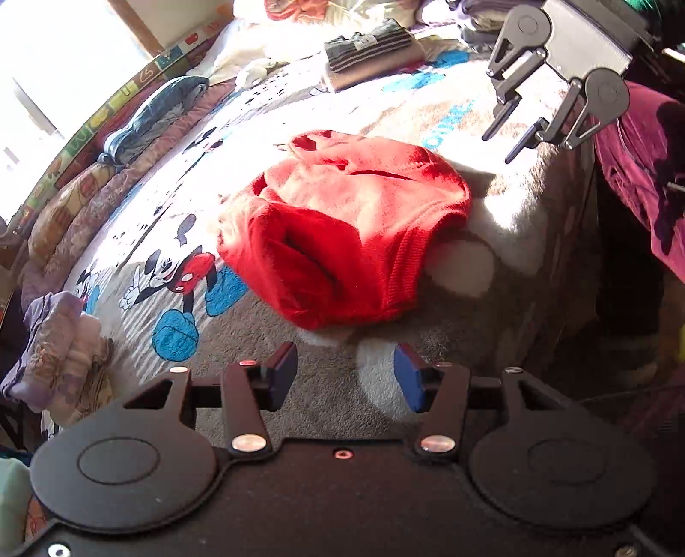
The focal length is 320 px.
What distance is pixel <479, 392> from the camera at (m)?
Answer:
0.083 meters.
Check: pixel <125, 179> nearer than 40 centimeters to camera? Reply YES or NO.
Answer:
NO.
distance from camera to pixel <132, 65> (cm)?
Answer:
120.8 centimeters.
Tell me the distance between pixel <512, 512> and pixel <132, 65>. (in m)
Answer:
2.104 meters.
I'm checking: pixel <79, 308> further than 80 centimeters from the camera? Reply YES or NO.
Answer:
NO.
